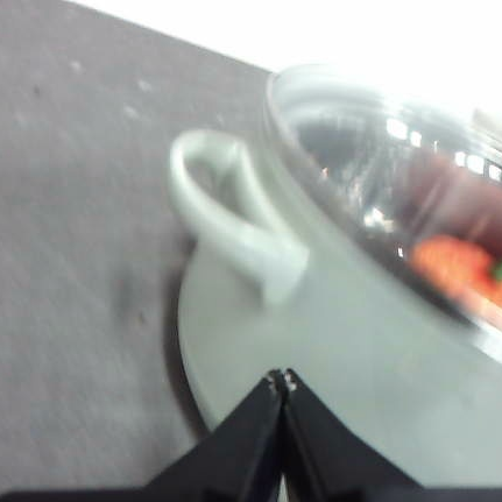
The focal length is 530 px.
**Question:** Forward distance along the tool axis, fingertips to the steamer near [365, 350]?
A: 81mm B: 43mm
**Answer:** B

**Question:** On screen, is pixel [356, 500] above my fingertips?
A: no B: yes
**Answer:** A

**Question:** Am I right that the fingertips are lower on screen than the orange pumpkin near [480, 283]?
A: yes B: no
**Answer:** A

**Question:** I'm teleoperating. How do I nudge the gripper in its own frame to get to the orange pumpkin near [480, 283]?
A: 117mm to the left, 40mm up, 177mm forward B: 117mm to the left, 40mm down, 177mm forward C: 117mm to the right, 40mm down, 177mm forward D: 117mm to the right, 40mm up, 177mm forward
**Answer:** C

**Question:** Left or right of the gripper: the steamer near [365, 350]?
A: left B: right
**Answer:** B

